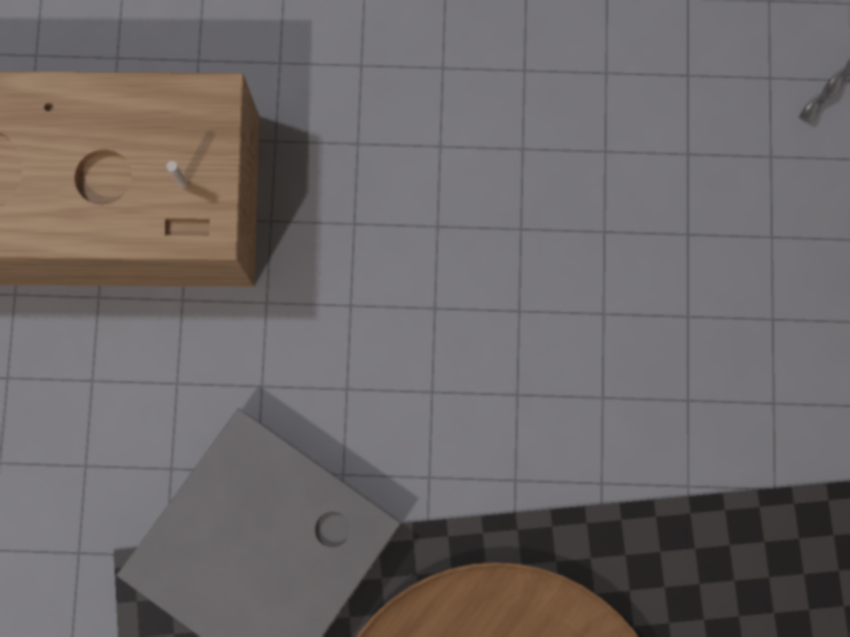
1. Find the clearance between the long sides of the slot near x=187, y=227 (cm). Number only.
0.8
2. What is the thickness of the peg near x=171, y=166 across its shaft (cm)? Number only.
0.4
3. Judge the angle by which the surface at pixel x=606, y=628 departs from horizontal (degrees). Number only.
22
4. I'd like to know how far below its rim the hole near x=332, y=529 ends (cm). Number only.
0.4
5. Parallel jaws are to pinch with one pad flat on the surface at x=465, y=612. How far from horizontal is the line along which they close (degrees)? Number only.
88
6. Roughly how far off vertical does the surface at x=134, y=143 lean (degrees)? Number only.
90
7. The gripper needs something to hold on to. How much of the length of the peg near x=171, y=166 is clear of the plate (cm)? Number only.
2.7
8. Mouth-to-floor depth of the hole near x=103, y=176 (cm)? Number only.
0.6
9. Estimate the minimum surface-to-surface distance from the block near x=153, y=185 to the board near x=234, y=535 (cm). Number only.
5.9
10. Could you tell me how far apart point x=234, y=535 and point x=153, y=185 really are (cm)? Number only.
15.8
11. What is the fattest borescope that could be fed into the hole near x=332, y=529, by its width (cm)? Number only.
1.6
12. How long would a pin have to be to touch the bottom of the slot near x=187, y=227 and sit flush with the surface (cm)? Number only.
0.4
